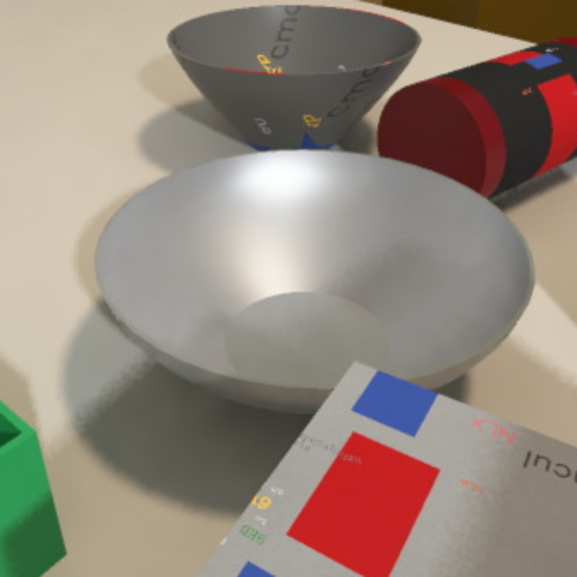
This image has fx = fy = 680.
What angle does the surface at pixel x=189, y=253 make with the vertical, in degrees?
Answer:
Around 45 deg.
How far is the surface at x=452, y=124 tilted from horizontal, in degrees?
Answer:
Around 90 deg.
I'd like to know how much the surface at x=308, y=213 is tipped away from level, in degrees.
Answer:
Around 47 deg.
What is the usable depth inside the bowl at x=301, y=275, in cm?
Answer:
Around 5 cm.
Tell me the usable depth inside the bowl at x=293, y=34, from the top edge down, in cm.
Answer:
Around 6 cm.
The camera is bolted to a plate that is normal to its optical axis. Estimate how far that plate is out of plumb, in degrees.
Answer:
Around 36 deg.
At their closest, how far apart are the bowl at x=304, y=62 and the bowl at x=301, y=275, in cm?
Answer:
Around 6 cm.
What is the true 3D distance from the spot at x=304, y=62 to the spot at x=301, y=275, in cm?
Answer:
Around 22 cm.
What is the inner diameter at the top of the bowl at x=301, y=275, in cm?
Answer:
Around 15 cm.
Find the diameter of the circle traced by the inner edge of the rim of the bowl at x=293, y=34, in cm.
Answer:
Around 15 cm.
